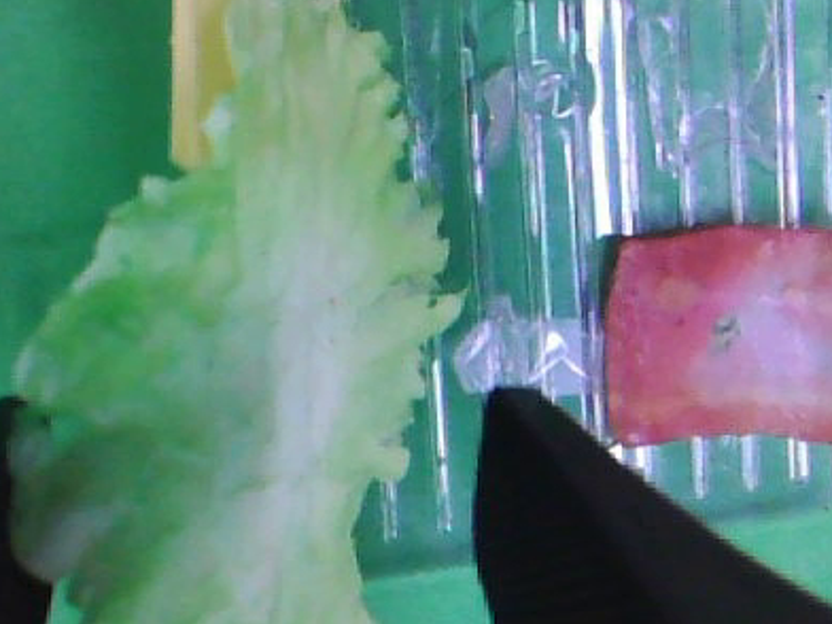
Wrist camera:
Input: Q: lateral offset of the slice at pixel x=805, y=334 from the end effector's fingertips. No need to be exact.
Output: The horizontal offset in the image from the tool tip to the slice at pixel x=805, y=334 is 11 centimeters to the right.
Input: Before grasping the lettuce at pixel x=219, y=380, what lateral and vertical alignment move is needed? No need to be exact.
Output: To aim the arm at the lettuce at pixel x=219, y=380, jog it 0 centimeters to the left and 1 centimeter up.
Input: In the approach direction, what's the distance between the fingertips and the slice at pixel x=805, y=334? No need to be exact.
Output: Only counting the approach direction, the slice at pixel x=805, y=334 is forward of the fingertip plane by 8 centimeters.
Input: Depth to the lettuce at pixel x=219, y=380, please. No need to be exact.
Output: In camera coordinates, the lettuce at pixel x=219, y=380 has a depth of 12 centimeters.
